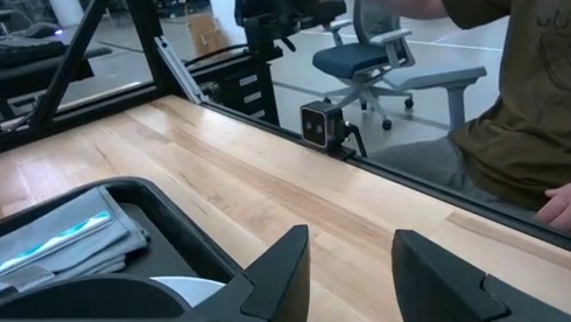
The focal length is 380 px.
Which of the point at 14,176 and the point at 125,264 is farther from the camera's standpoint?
the point at 14,176

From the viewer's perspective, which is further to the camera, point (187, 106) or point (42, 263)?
point (187, 106)

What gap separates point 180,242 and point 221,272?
73 millimetres

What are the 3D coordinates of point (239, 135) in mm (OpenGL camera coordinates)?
(-62, 34, -525)

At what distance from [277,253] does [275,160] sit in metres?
0.360

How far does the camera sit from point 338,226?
31.6 cm

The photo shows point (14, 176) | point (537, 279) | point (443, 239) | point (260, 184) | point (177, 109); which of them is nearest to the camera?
point (537, 279)

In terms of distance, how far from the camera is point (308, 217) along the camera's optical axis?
0.336 metres

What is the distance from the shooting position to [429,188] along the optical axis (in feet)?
1.136

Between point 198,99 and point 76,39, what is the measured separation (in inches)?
8.29

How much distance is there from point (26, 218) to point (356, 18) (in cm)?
238.0

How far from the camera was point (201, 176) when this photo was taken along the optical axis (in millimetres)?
446

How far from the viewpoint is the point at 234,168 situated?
44.7 cm

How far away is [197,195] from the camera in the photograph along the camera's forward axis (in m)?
0.410

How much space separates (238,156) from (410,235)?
388mm

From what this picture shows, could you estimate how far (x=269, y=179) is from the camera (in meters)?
0.410

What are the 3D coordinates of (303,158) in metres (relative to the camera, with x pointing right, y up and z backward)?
(0.022, 0.003, -0.438)

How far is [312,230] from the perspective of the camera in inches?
12.55

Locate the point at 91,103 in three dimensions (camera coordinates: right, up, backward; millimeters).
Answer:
(-350, 104, -716)

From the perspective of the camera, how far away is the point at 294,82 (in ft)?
10.586

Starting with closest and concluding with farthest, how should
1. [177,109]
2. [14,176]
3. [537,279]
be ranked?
1. [537,279]
2. [14,176]
3. [177,109]

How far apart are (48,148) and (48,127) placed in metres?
0.066
